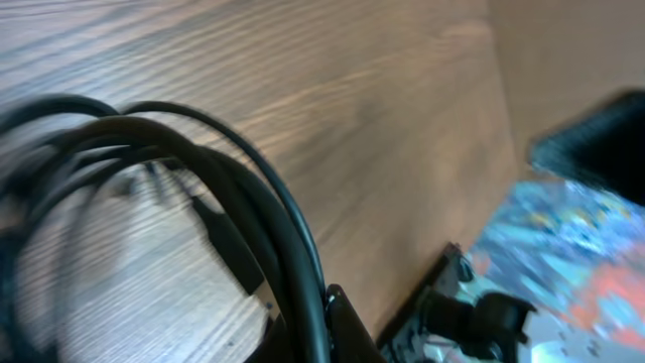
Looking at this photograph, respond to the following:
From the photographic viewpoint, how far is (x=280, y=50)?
372mm

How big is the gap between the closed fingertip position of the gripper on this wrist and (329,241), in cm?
32.9

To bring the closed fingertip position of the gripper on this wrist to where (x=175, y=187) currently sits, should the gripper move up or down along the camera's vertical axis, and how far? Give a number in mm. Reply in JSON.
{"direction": "up", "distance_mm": 29}

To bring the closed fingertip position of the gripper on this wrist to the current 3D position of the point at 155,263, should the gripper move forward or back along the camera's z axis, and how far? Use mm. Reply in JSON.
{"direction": "forward", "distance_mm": 190}

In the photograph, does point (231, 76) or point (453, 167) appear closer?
point (231, 76)

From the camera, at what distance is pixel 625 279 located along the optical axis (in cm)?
85.1

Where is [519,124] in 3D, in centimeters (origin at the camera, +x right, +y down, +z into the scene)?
(50.2, -14.7, 83.3)

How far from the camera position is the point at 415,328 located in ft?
1.624

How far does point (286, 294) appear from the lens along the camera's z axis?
0.233ft

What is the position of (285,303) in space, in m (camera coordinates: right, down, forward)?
(-0.008, 0.027, 0.072)

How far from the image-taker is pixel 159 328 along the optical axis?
28.7 centimetres

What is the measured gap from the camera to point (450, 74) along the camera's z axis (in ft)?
2.076

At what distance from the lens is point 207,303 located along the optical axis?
1.035ft

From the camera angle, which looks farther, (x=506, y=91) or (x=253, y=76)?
(x=506, y=91)

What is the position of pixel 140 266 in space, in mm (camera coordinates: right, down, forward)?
(-156, 72, 277)

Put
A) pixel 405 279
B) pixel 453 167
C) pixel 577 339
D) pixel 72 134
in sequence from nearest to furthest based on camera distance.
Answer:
1. pixel 72 134
2. pixel 577 339
3. pixel 405 279
4. pixel 453 167

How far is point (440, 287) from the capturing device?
56.3 centimetres

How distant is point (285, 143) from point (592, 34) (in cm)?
70.8

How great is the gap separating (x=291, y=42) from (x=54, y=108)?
0.241 m

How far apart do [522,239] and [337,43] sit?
2.928 feet

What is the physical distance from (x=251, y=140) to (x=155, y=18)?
0.450 feet

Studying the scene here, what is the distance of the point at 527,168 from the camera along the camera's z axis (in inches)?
34.55

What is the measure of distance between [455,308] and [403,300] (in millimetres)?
83

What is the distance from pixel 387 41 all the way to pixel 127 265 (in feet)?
1.474

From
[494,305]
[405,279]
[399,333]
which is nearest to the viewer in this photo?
[494,305]

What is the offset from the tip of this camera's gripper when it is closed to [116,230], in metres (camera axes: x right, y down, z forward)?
(-0.168, 0.006, 0.170)
